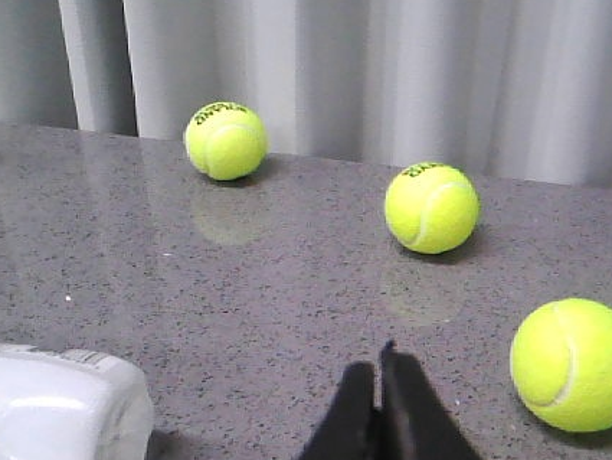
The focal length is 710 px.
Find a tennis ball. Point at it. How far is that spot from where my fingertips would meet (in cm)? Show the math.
Where the fingertips would meet: at (388, 411), depth ≈ 11.7 cm
Tennis ball: at (578, 362), depth ≈ 34.4 cm
Forward = object depth - fingertip depth = 34.4 - 11.7 = 22.7 cm
Right of the fingertips ≈ 9.8 cm
Down from the fingertips ≈ 3.8 cm
Straight-line distance = √(forward² + right² + down²) = √(22.7² + 9.8² + 3.8²) = 25.0 cm
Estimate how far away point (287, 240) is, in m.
0.535
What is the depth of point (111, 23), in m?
0.680
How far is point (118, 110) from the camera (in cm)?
71.9
